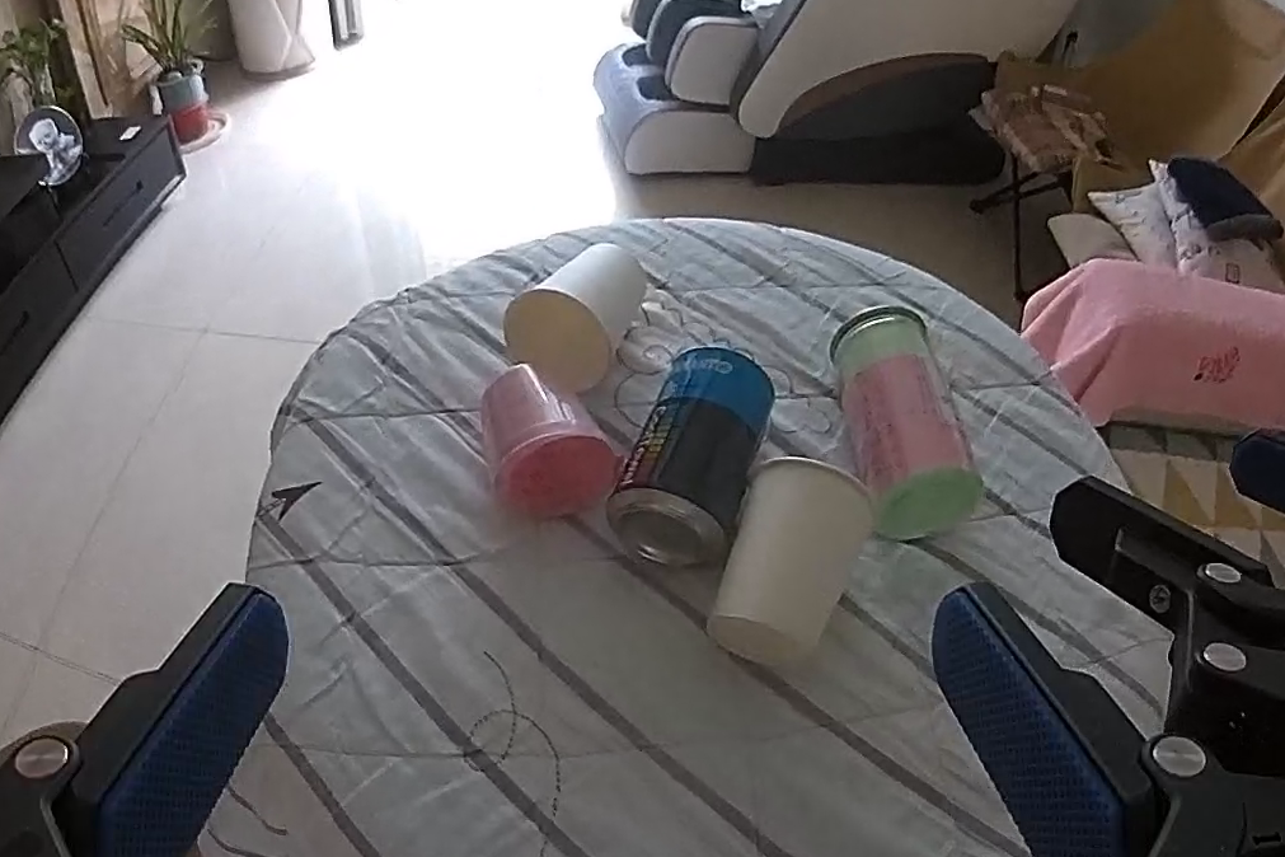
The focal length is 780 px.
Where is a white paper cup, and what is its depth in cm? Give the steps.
Location: (809, 516)
Edges: (763, 662), (824, 463)
Size in the image = √((824 − 763)² + (662 − 463)²) = 208 px
Real size ≈ 10.2 cm
Distance = focal length × real size ÷ size in the image = 780 × 10.2 ÷ 208 = 38.2 cm
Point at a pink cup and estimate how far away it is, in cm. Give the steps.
Location: (554, 466)
Edges: (490, 386), (584, 509)
Size in the image = √((584 − 490)² + (509 − 386)²) = 155 px
Real size ≈ 8.5 cm
Distance = focal length × real size ÷ size in the image = 780 × 8.5 ÷ 155 = 42.8 cm
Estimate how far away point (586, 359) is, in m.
0.471
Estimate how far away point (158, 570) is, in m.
1.133
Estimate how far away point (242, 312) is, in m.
1.590
